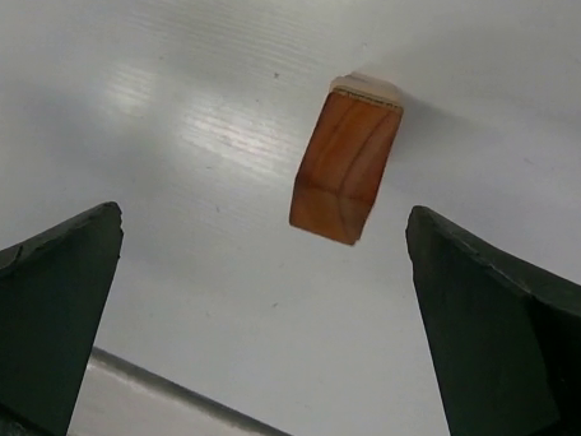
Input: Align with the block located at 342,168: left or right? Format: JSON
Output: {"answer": "right"}
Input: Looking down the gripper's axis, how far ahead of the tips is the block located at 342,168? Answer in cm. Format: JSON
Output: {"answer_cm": 4.6}
